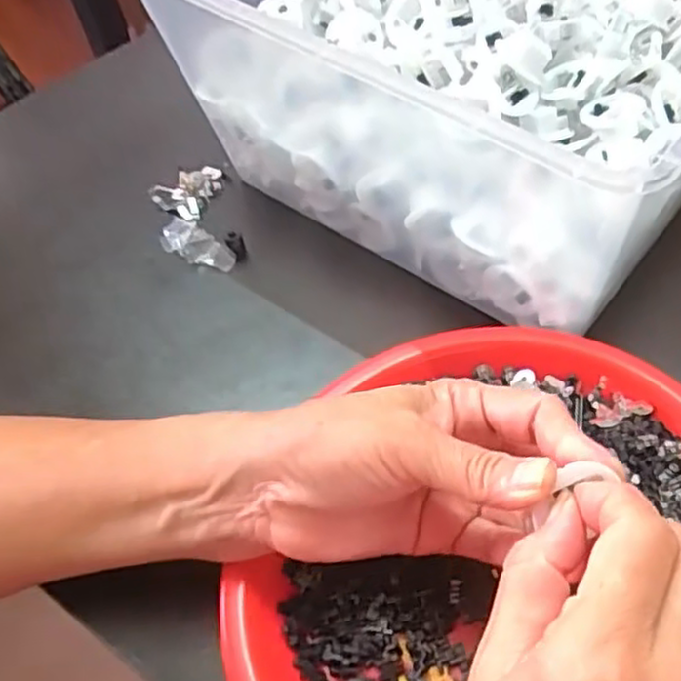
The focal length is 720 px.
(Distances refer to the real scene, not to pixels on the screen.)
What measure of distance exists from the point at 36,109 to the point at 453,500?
40.1 cm

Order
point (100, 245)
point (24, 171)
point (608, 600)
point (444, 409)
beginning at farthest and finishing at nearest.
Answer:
point (24, 171) > point (100, 245) > point (444, 409) > point (608, 600)

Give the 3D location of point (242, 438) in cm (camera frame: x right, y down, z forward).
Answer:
(-3.3, 3.7, 27.8)

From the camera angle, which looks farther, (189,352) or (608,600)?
(189,352)

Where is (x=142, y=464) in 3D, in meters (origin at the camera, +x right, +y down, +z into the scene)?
(-0.070, 0.048, 0.291)

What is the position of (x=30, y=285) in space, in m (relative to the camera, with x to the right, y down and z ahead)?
(-0.159, -0.028, 0.434)

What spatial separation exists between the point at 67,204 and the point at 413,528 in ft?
0.998

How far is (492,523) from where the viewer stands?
277mm

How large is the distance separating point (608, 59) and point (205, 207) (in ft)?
0.827

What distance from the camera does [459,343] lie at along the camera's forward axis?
1.182 feet

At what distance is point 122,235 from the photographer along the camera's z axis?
0.450m

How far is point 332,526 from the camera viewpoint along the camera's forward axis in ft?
0.881

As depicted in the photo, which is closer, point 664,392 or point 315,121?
point 664,392

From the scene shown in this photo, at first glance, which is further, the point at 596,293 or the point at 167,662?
the point at 596,293

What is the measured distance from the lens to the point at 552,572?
0.670ft

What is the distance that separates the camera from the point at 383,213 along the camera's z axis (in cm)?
39.2

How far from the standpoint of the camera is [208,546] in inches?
11.28

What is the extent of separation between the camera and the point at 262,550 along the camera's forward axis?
0.929ft

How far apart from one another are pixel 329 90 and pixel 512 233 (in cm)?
13.2

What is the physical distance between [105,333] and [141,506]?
0.140 meters

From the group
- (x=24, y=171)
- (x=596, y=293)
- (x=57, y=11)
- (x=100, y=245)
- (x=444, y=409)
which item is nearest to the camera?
(x=444, y=409)

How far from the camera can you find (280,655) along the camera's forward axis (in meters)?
0.287

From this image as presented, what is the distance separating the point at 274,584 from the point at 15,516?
99mm
